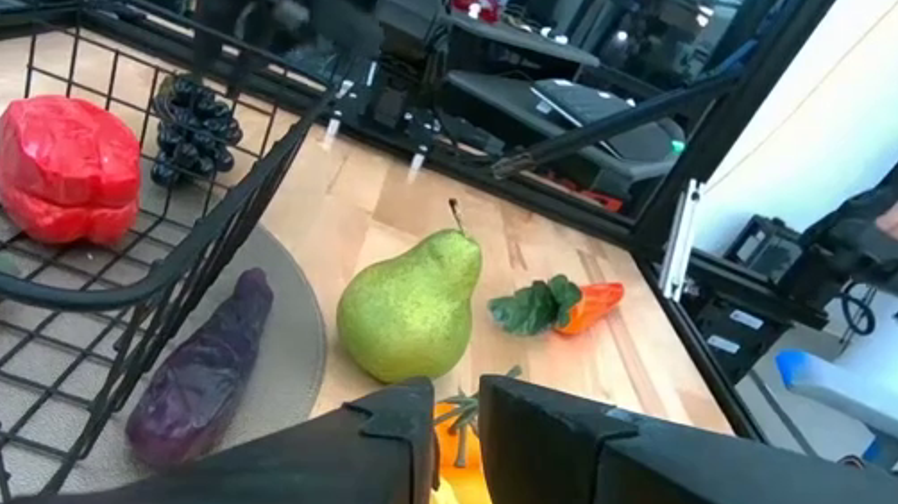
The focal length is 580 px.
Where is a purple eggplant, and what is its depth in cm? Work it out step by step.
Location: (188, 403)
Opposite edges: (175, 350), (244, 389)
Size in the image = √((244 - 175)² + (389 - 350)²) = 79 px
Actual size ≈ 3.3 cm
Depth = focal length · actual size / size in the image = 580 · 3.3 / 79 = 24.2 cm
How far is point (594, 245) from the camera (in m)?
0.684
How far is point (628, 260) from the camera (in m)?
0.698
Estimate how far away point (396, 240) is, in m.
0.505
